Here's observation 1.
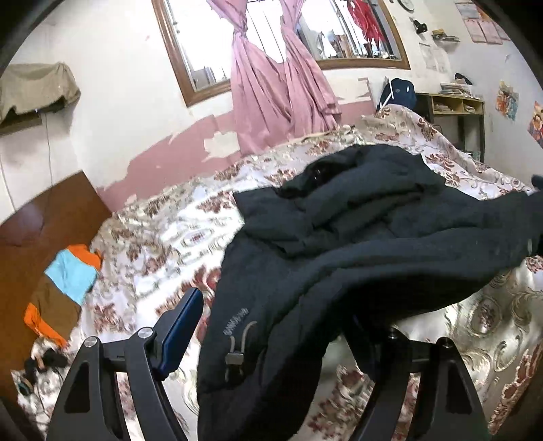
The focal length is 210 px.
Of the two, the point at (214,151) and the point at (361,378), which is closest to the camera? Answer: point at (361,378)
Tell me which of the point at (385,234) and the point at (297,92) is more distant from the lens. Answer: point at (297,92)
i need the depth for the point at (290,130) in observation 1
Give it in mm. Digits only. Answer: 1185
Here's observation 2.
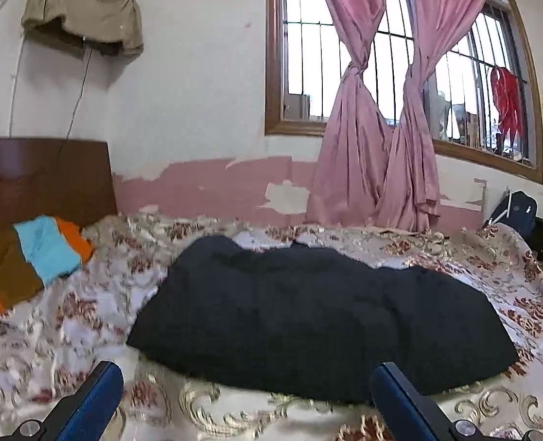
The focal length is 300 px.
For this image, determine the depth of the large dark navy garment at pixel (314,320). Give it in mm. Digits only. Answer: 316
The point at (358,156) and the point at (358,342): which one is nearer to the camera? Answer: point at (358,342)
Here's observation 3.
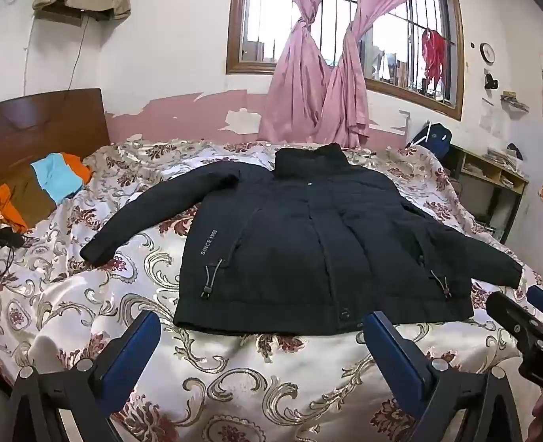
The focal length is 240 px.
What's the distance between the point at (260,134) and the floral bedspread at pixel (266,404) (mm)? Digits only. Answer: 1462
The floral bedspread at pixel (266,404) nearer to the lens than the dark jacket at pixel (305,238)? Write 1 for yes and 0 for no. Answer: 1
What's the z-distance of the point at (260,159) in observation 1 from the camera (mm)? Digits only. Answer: 971
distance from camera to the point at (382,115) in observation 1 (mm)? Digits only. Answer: 998
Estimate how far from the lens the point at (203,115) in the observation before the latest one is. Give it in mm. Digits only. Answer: 1506
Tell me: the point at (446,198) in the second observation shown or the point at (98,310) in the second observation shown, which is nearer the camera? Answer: point at (98,310) in the second observation shown
